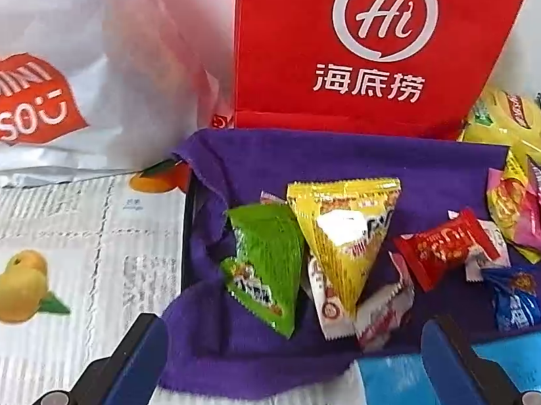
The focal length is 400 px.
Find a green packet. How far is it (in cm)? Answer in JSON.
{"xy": [263, 274], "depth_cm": 24.8}
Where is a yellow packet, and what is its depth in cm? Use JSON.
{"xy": [343, 218], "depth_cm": 24.6}
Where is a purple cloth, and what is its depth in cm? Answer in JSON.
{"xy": [227, 165], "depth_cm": 34.7}
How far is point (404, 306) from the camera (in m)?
0.25
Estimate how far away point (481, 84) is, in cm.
32.6
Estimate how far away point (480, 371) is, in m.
0.08
